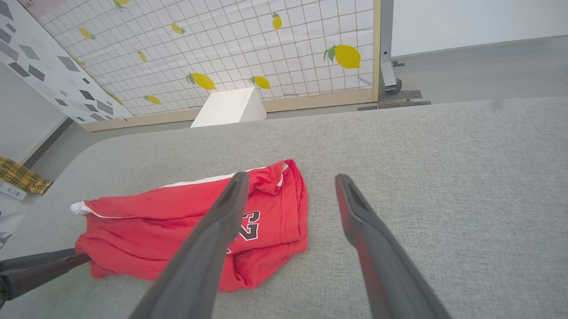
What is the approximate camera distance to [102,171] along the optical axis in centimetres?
43.2

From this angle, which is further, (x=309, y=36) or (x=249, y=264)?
(x=309, y=36)

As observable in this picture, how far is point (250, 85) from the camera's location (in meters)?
0.886

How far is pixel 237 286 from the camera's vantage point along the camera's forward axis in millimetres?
190

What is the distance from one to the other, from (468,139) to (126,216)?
427mm

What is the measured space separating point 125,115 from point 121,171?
1.021 metres

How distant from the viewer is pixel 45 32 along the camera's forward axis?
0.843 meters

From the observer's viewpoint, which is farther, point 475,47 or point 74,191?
point 475,47

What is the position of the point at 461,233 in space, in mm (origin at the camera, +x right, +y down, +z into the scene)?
(158, 68, 191)

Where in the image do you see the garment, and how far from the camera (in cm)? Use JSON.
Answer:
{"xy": [177, 221], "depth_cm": 25.5}

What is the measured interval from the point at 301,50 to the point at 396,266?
777mm

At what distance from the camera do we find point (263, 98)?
3.051 ft

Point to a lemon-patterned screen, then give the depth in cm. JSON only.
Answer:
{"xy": [249, 49], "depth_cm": 76.5}

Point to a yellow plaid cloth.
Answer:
(19, 177)

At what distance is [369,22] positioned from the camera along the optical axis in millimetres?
628

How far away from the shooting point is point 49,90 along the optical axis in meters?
1.138

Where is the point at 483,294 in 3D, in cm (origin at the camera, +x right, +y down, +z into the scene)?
(15.4, 10.5, 16.0)

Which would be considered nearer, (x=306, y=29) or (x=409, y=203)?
(x=409, y=203)

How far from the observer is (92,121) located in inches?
51.58

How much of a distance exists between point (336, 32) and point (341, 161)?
1.829ft
